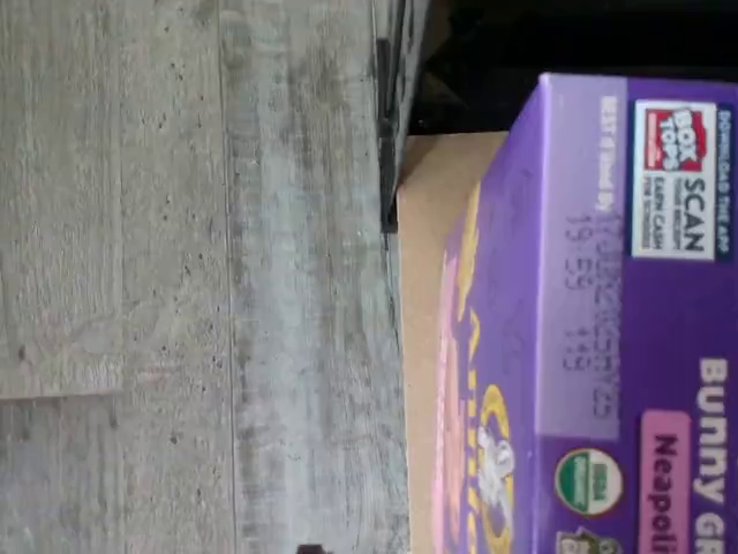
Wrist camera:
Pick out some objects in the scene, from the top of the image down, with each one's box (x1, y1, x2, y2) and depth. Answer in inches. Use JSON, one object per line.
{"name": "purple snack box", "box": [434, 74, 738, 554], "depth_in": 4.2}
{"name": "brown cardboard box", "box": [398, 133, 505, 554], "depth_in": 12.4}

